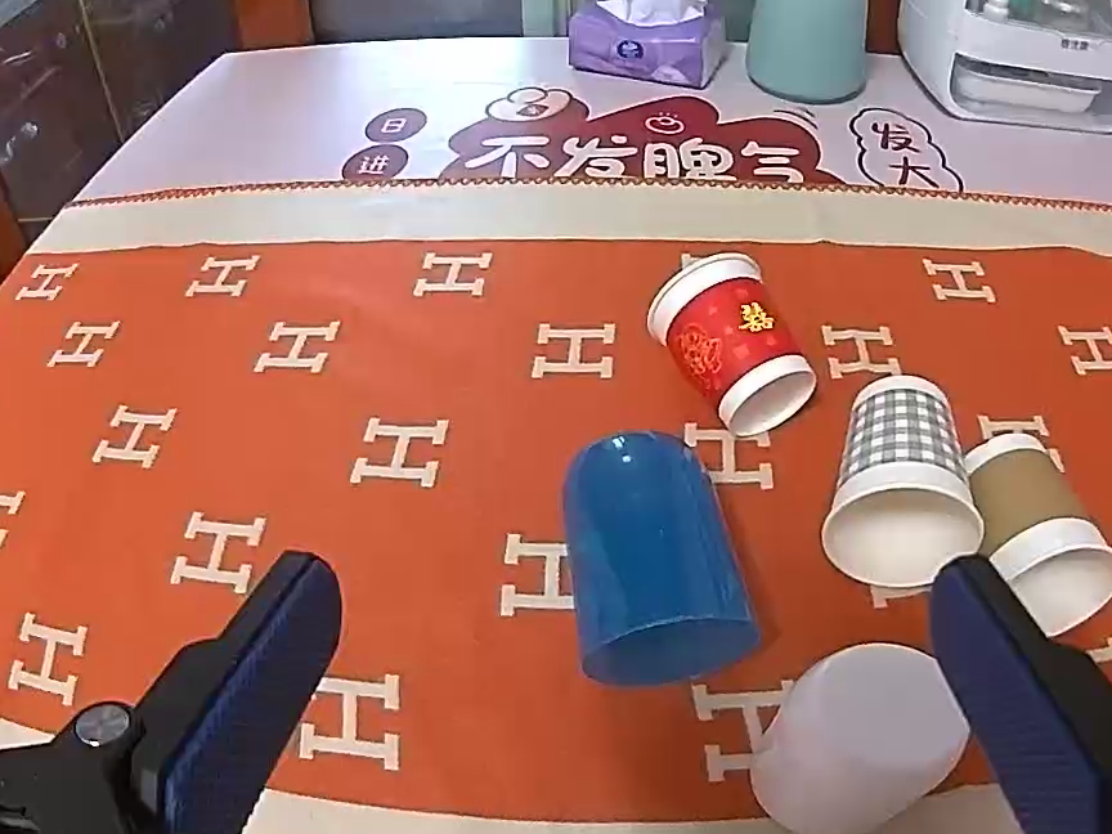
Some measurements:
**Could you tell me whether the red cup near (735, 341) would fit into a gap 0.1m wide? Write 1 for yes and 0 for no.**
1

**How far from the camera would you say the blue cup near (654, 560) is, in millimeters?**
311mm.

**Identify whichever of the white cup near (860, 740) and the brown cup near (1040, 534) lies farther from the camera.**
The brown cup.

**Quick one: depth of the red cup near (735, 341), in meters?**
0.411m.

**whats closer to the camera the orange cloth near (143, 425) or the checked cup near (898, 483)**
The checked cup.

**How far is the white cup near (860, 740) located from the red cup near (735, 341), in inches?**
8.9in.

